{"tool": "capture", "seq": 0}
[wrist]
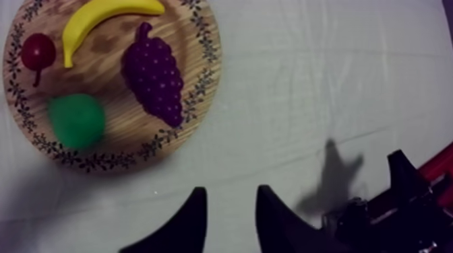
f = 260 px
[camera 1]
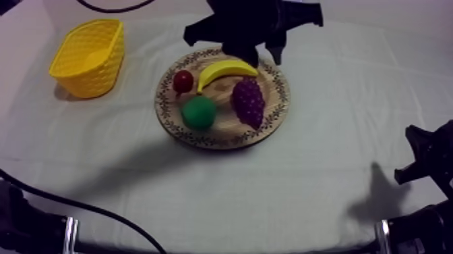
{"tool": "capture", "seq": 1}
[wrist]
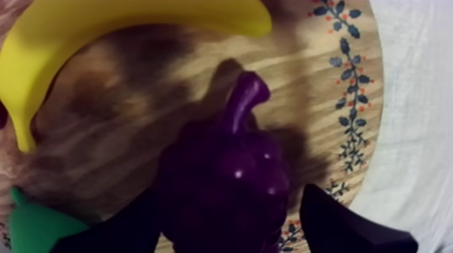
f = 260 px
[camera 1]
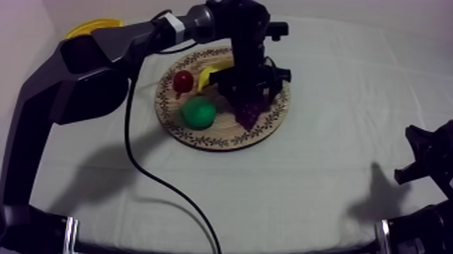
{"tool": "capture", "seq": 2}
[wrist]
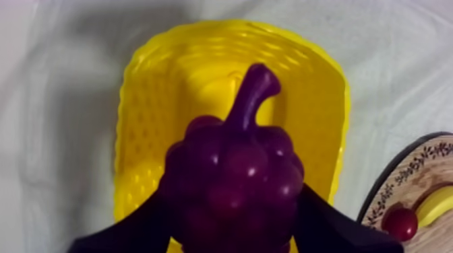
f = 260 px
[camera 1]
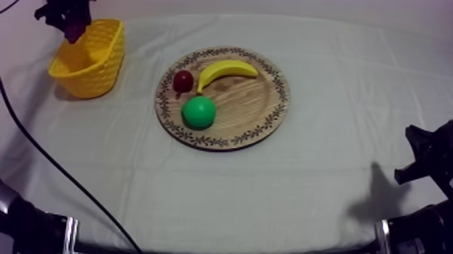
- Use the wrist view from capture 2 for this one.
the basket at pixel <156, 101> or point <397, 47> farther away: Point <397, 47>
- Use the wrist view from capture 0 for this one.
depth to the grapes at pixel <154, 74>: 311 mm
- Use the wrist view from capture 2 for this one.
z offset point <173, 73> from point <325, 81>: 49 mm
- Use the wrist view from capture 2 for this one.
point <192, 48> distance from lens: 242 mm
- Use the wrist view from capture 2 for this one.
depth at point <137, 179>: 228 mm
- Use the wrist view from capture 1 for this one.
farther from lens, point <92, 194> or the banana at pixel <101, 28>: Point <92, 194>
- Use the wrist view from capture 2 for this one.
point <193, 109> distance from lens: 297 mm
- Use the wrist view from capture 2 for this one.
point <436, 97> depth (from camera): 297 mm
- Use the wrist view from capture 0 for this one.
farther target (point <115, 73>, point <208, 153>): Point <208, 153>
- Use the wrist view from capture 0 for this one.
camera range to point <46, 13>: 283 mm
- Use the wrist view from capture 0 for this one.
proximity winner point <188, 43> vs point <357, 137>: Point <188, 43>
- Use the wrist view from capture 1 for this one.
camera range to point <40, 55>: 96 mm
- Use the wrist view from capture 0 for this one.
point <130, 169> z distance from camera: 345 mm
